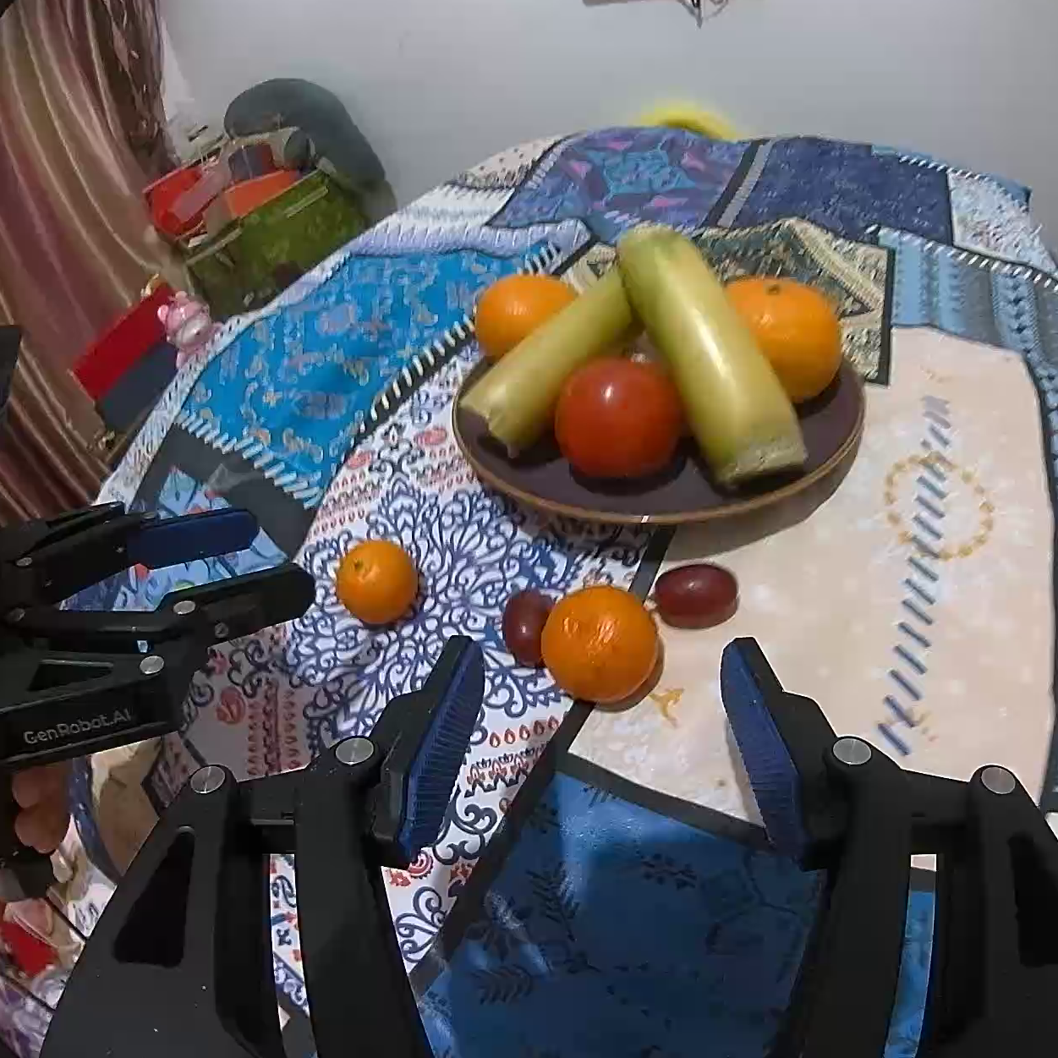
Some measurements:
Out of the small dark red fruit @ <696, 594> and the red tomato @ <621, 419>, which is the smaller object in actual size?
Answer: The small dark red fruit.
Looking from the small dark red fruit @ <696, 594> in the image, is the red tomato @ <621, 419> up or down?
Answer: Up.
